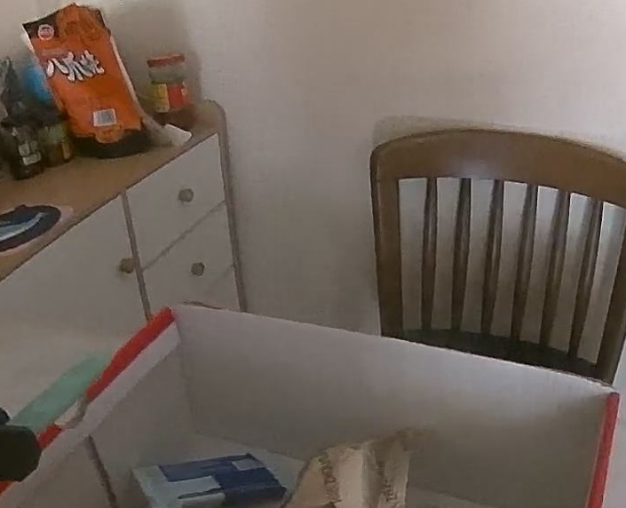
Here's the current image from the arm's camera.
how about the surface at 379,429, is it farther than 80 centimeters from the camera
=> No.
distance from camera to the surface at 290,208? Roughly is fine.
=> 122 centimeters.
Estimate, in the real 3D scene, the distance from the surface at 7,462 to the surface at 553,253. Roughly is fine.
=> 98 centimeters.
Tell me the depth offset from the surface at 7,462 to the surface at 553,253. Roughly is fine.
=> 85 centimeters.
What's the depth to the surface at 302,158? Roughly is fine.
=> 117 centimeters.
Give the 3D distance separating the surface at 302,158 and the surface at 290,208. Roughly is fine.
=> 10 centimeters.
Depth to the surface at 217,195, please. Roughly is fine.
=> 119 centimeters.
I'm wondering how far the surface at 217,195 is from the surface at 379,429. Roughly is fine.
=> 85 centimeters.
